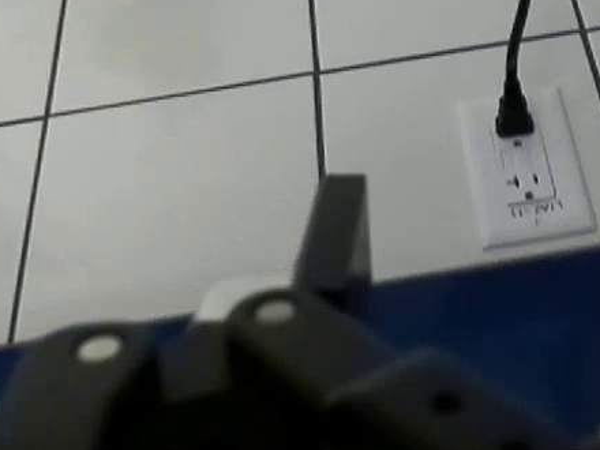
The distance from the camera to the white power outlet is 26.6 inches.
